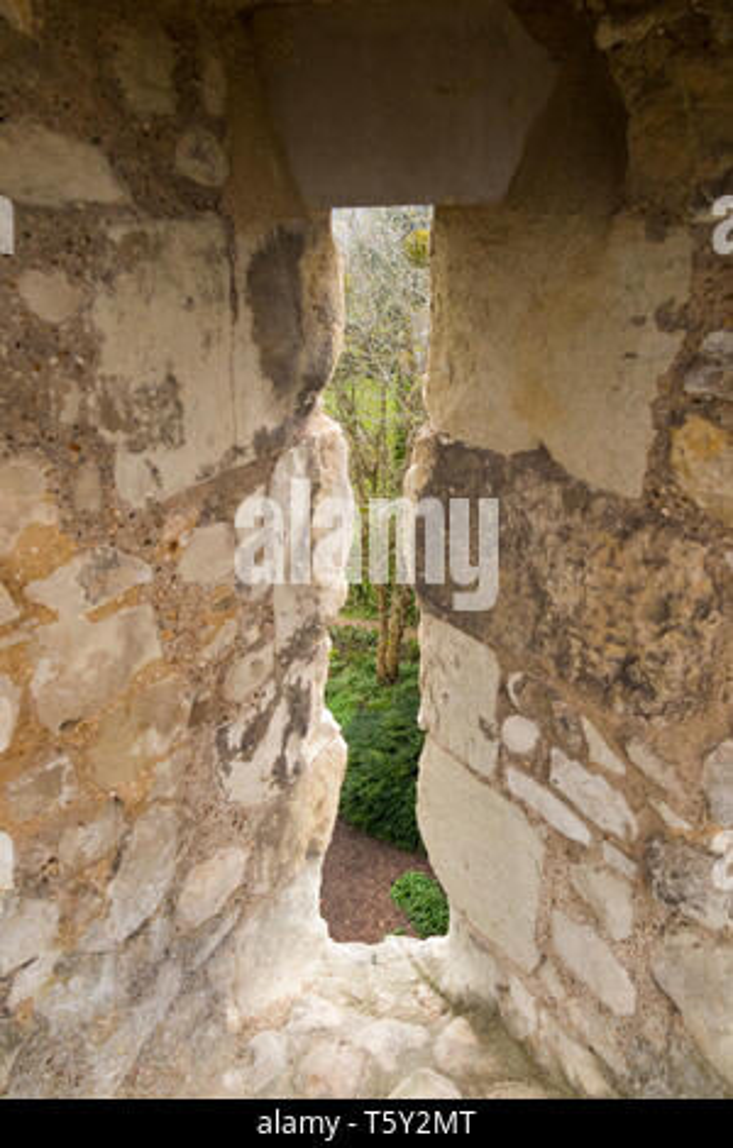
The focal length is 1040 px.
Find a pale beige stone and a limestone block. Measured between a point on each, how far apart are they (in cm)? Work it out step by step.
Pale beige stone: pixel (555, 338), depth ≈ 137.1 cm
Limestone block: pixel (167, 357), depth ≈ 130.6 cm
Offset in the image plane ≈ 50.2 cm
Depth offset = 137.1 − 130.6 = 6.5 cm
Total distance = √(offset in the image plane² + depth offset²) = √(50.2² + 6.5²) = 50.6 cm
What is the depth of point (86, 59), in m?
1.171
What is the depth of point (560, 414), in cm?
138.9
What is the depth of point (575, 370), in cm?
135.5
